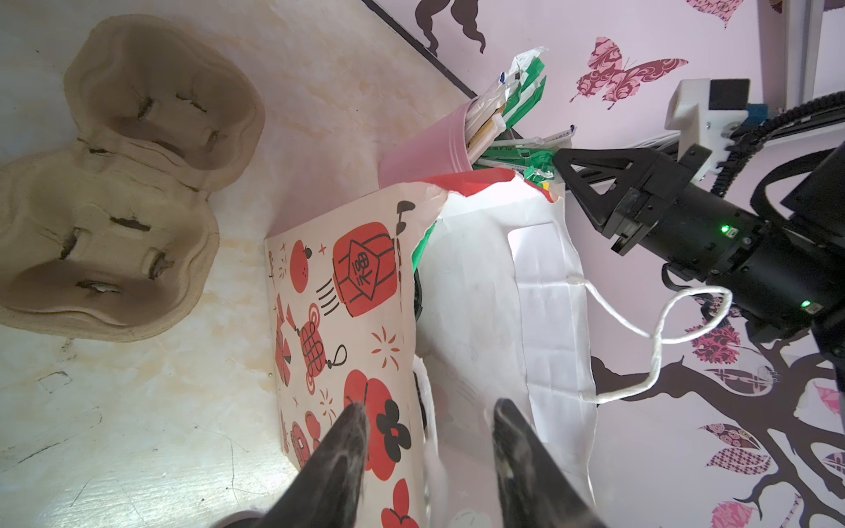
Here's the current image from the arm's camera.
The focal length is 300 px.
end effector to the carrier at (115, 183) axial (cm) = 14
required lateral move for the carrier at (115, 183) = left
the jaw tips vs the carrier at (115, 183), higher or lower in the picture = lower
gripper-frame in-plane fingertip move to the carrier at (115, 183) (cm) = left 21, then up 4
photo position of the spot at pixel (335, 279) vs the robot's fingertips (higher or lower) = higher
